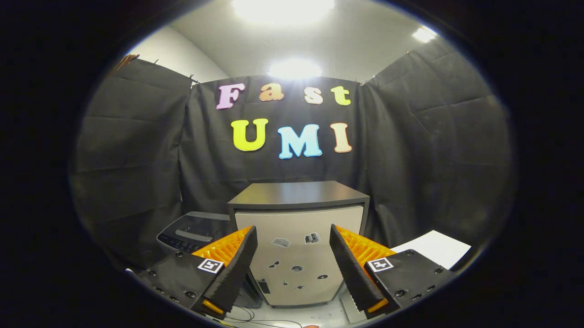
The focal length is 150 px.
farther from camera (point (199,175) vs point (370,70))	point (370,70)
distance from camera to point (197,195) (centimetres)	111
viewer distance to point (329,116) (centimetres)	131
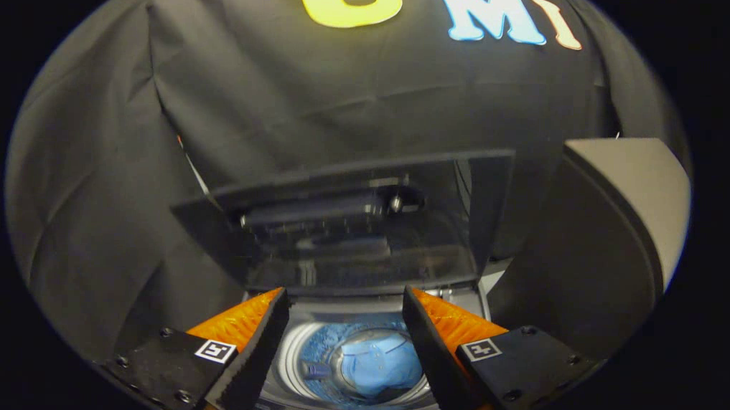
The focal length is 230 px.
farther from camera (the lid at (350,222) vs point (155,207))	point (155,207)
distance from camera to point (288,77) (centimetres)	56
viewer distance to point (176,69) (centimetres)	40
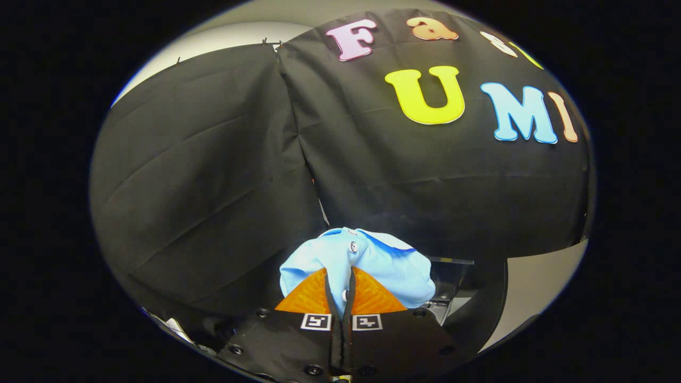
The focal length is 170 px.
farther from camera (point (299,121) vs point (367,85))	point (299,121)
distance from camera to point (224,106) (centimetres)	51
viewer distance to point (223,263) (centimetres)	57
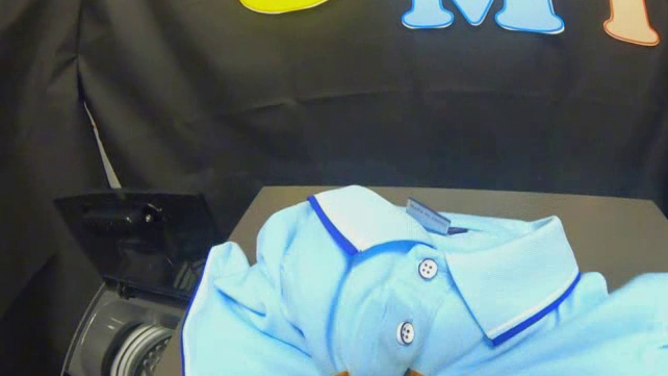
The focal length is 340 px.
farther from camera (the small washing machine at (125,366) vs the light blue polo shirt at (598,366))	small washing machine
distance from camera to point (450,86) (centimetres)	75
viewer distance to point (488,118) (centimetres)	75
